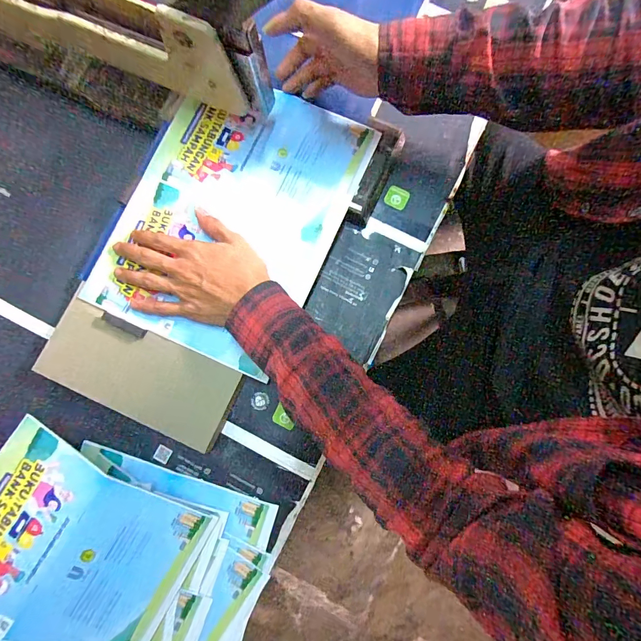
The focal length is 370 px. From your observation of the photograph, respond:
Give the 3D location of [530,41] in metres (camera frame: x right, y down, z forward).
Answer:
(0.164, -0.219, 0.294)

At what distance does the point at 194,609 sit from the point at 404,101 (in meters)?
0.544

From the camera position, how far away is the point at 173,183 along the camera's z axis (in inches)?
16.41

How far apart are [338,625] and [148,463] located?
3.498ft

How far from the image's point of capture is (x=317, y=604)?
3.668ft

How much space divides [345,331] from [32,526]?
34.8 centimetres

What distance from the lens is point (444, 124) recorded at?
441 millimetres

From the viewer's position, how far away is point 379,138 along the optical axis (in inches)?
16.66

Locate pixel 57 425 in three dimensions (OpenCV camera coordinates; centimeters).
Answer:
(-28.6, 11.4, 40.8)

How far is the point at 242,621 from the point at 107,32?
1.983 feet

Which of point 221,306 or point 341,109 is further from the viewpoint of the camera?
point 341,109

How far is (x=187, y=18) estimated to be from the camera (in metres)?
0.294

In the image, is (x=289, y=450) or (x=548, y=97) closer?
(x=548, y=97)

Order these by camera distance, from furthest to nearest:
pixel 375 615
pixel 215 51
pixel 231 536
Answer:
pixel 375 615
pixel 231 536
pixel 215 51

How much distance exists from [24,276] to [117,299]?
143 millimetres

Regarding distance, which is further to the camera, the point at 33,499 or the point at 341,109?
the point at 341,109

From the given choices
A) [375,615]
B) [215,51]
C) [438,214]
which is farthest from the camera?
[375,615]

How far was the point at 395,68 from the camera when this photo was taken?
12.85 inches

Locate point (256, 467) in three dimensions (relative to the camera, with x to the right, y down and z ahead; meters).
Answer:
(-0.070, 0.161, 0.411)

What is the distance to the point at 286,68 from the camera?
1.350 feet

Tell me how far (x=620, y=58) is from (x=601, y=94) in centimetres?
2.6

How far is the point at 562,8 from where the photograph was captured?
0.286 metres

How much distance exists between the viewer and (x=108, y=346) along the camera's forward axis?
399 millimetres
